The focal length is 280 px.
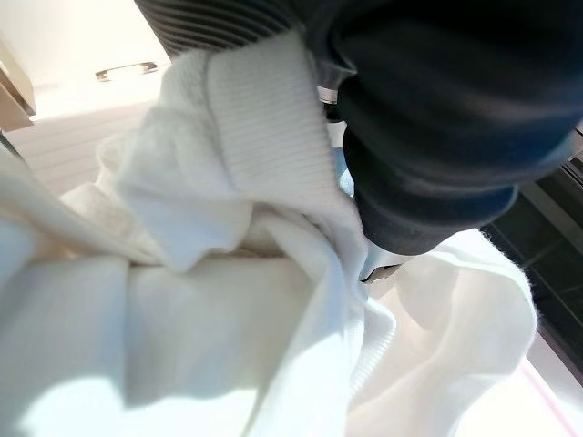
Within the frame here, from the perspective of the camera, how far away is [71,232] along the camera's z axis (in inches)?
3.29

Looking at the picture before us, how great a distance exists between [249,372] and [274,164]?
5.2cm

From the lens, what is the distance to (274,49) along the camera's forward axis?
5.4 centimetres

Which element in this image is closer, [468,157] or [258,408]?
[468,157]

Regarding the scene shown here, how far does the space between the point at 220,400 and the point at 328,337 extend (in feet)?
0.100

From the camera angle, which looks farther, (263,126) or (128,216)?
(128,216)

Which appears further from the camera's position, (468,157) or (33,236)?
(33,236)

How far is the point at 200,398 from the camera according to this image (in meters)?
0.070

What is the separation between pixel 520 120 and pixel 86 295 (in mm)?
103

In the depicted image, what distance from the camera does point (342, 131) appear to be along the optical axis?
80 millimetres

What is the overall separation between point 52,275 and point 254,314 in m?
0.058

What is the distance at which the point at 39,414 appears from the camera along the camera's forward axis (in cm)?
6.4

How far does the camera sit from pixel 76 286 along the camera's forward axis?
77 mm

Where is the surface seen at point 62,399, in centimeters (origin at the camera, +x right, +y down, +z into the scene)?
(-5.5, 3.8, 6.6)

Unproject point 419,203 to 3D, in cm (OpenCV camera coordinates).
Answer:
(2.6, -0.7, 6.0)

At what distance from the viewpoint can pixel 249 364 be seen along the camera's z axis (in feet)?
0.237

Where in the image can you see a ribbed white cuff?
[265,117]

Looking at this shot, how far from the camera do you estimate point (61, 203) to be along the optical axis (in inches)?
3.20
